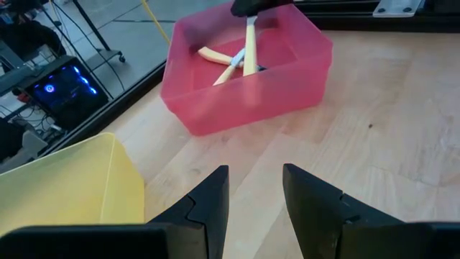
Operator: Along the approach axis, how far is the pink bin seen at 244,101 ahead of the jaws? Answer in m. Digits only.
Robot: 0.150
